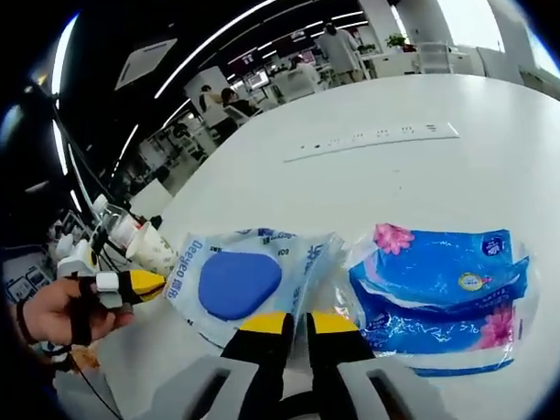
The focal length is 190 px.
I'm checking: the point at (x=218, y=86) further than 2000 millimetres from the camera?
yes
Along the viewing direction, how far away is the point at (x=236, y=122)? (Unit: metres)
2.581
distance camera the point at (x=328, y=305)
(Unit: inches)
4.2
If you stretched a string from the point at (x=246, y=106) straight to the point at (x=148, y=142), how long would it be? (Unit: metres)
3.444
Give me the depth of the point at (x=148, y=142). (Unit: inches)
156.7
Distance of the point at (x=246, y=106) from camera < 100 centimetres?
no
